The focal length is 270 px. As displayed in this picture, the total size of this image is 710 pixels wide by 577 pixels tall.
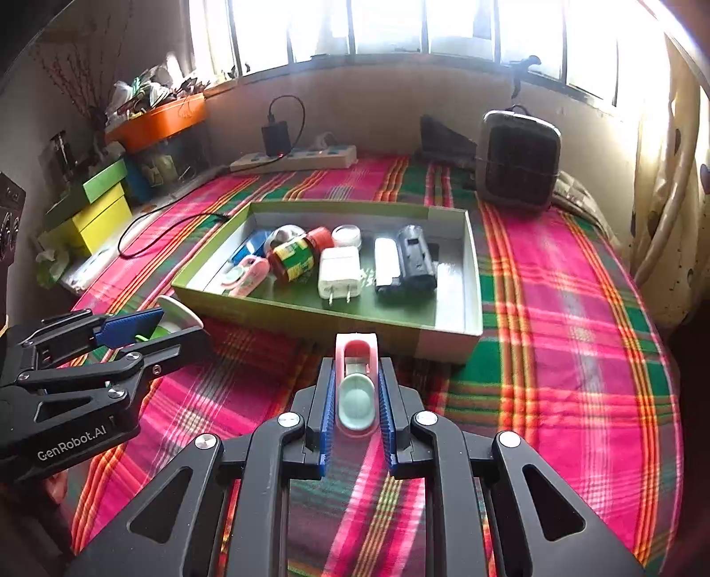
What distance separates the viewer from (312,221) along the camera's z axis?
0.961 feet

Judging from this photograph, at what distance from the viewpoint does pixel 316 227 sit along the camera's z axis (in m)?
0.296

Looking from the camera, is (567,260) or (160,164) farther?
(160,164)

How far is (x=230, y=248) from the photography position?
0.274 meters

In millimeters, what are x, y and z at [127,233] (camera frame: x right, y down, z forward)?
(-445, -128, 390)

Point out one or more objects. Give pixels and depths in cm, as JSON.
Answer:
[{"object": "pink-and-mint clip-like gadget", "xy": [356, 399], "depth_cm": 10.3}]

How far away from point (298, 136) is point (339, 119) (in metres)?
0.103

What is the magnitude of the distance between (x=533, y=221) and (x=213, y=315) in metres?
0.393

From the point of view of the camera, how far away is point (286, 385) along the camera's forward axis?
0.172 meters

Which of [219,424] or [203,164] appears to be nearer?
[219,424]

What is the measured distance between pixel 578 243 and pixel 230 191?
1.837 feet

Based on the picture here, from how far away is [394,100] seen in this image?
16.65 inches

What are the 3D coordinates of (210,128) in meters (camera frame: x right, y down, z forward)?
(-0.372, -0.442, 0.538)

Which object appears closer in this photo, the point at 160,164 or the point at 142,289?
the point at 142,289

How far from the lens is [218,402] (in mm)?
164

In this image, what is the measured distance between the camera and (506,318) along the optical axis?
0.641ft

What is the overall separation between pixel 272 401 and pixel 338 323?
0.068m

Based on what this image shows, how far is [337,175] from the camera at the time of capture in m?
0.426
